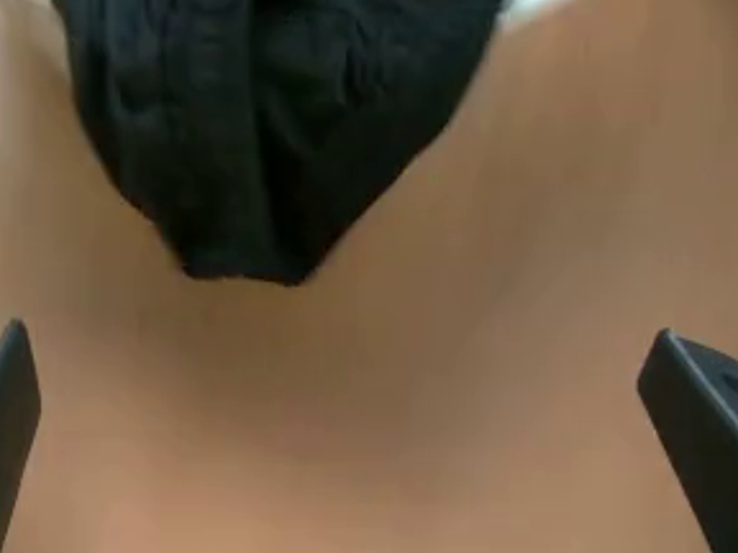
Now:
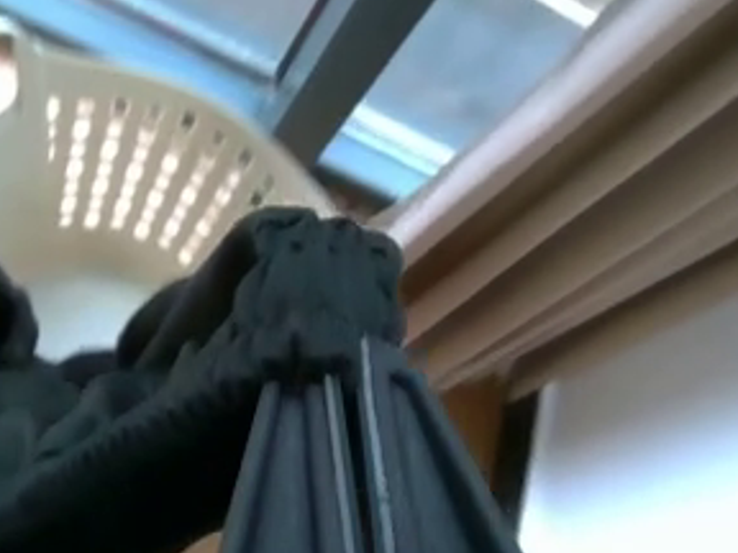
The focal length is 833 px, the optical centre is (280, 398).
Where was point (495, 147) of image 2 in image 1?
out of view
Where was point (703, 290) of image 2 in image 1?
out of view
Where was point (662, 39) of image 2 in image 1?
out of view
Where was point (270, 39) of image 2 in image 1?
out of view
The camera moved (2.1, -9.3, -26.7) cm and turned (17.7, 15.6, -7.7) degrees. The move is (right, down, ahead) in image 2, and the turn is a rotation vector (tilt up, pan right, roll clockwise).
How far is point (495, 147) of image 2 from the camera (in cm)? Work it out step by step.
Match in image 1: out of view, so can't triangulate
Depth ≈ 78.1 cm
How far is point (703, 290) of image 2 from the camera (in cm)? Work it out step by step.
Match in image 1: out of view, so can't triangulate
Depth ≈ 88.2 cm
